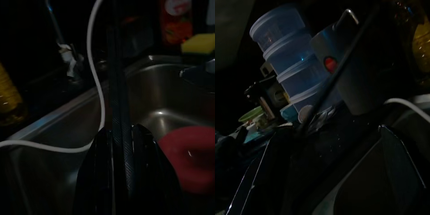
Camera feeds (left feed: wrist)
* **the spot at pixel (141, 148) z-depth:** 8.4 centimetres
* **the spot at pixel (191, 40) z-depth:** 49.0 centimetres
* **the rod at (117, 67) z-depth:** 11.5 centimetres
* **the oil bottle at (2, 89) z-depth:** 42.5 centimetres
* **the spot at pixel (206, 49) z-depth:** 45.7 centimetres
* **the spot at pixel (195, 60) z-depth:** 50.4 centimetres
